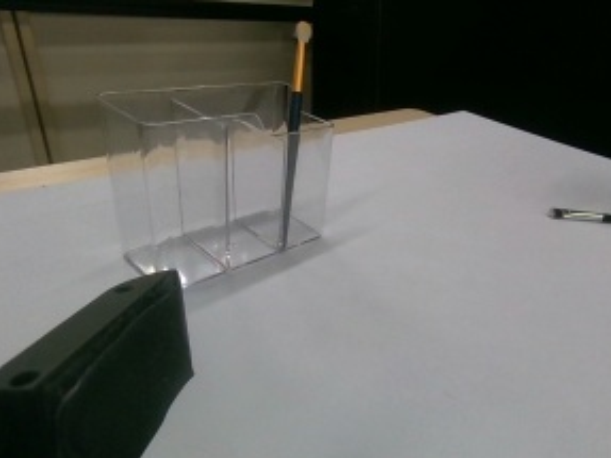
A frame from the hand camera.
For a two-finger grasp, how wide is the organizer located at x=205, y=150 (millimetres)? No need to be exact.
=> 131
